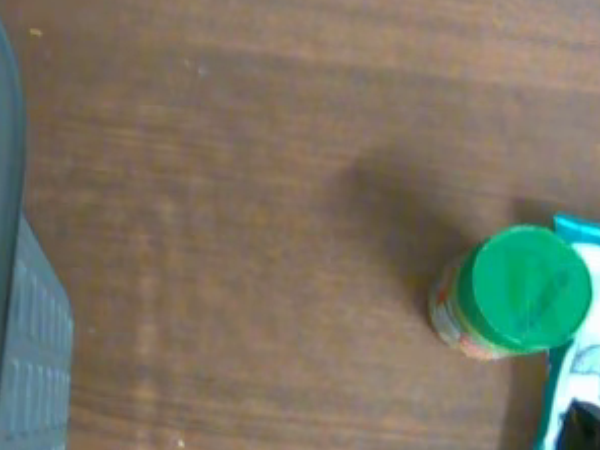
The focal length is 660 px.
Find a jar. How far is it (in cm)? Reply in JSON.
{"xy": [509, 301], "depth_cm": 35.3}
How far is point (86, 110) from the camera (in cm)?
47.3
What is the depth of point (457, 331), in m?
0.39
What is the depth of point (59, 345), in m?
0.36
